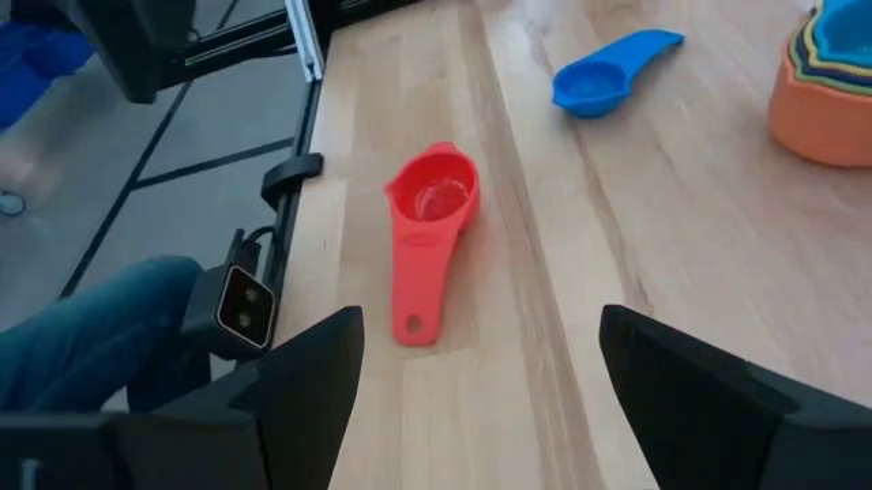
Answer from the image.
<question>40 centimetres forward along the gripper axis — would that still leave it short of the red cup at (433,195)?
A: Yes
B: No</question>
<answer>B</answer>
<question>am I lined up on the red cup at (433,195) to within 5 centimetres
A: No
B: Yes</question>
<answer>B</answer>
